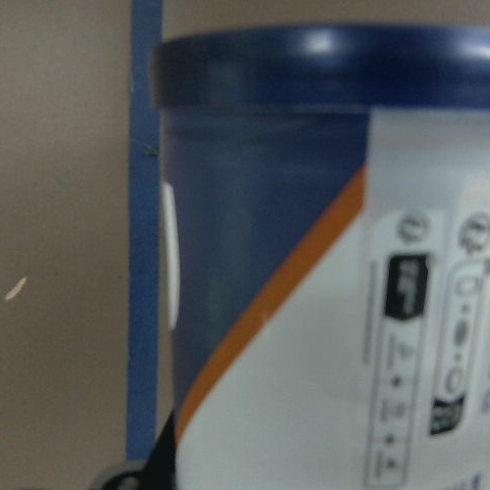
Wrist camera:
the tennis ball bucket @ (x=364, y=256) distance (gripper tips) ... 10.0 cm.
